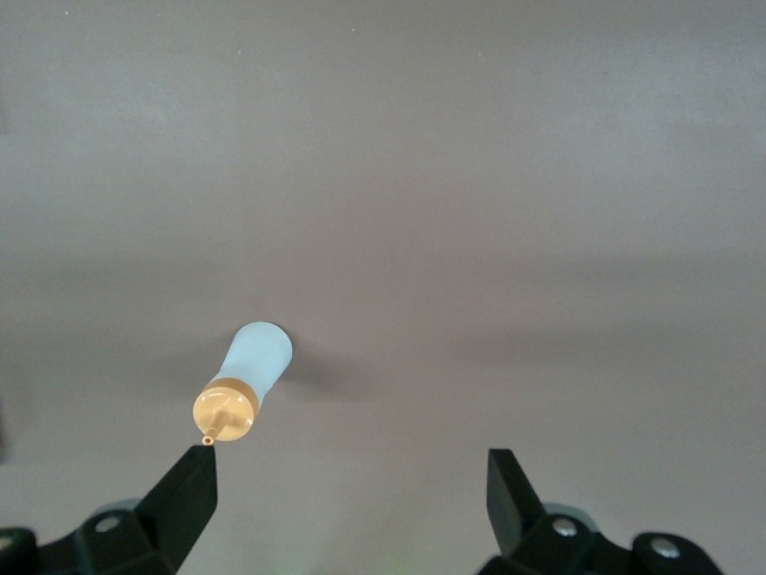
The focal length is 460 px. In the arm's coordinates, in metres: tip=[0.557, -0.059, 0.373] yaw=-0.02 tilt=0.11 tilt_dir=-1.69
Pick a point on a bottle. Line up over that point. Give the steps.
Bottle: pixel (230, 401)
Going straight down, the gripper lands at: (377, 267)
Error right in the picture ≈ -0.123 m
Error up in the picture ≈ -0.087 m
Picture right, in the arm's axes = (cos(yaw), sin(yaw)) = (cos(-0.02), sin(-0.02)) = (1.000, -0.020)
Picture up, in the arm's axes = (-sin(yaw), cos(yaw)) = (0.020, 1.000)
Move = error right * picture right + error up * picture up = -0.123 * (1.000, -0.020) + (-0.087) * (0.020, 1.000) = (-0.125, -0.085) m
Goal = tip + move = (0.557, -0.059) + (-0.125, -0.085) = (0.432, -0.144) m
Distance to move = sqrt((-0.125)^2 + (-0.085)^2) = 0.151 m
Already lined up (within 0.02 m)? 0.151 >= 0.02, so no
